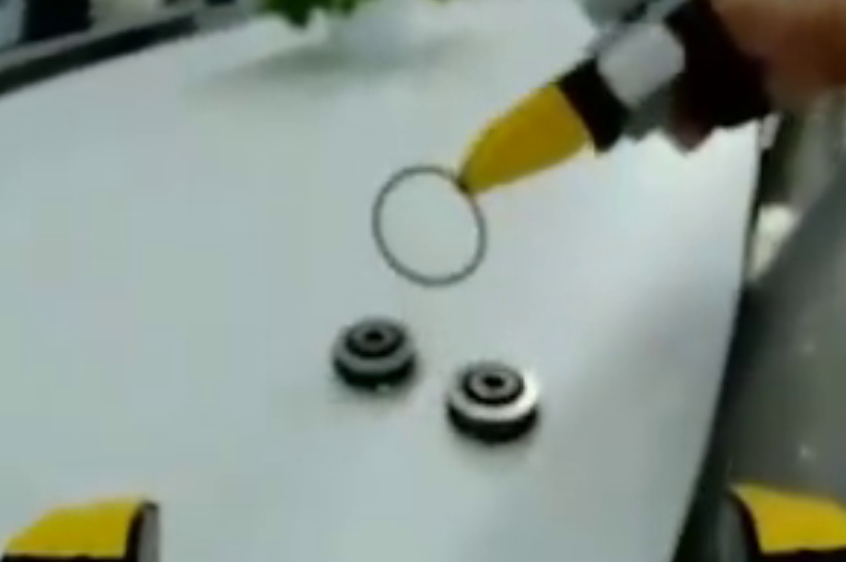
Input: How far away from the viewer does the small metal wheel at pixel (496, 396) sit (cm)? Roughly is fine. Tell me briefly.
Output: That's 27 cm.
Input: For the small metal wheel at pixel (496, 396), is its width over 3 cm?
Output: yes
